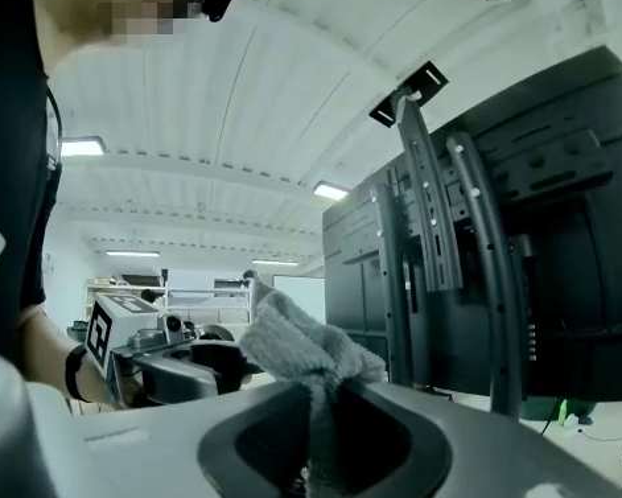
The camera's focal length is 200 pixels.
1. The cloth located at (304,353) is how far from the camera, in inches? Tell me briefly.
Somewhere near 3.5 inches.
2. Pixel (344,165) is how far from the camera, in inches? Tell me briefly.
Somewhere near 92.2 inches.
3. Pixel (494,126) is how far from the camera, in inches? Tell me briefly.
Somewhere near 12.6 inches.
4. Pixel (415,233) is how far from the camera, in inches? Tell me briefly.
Somewhere near 15.9 inches.
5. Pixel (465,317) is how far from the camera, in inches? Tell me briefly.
Somewhere near 12.7 inches.
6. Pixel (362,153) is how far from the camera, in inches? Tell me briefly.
Somewhere near 84.4 inches.
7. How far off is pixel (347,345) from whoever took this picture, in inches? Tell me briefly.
Around 3.7 inches.
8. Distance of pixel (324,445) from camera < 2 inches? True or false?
false
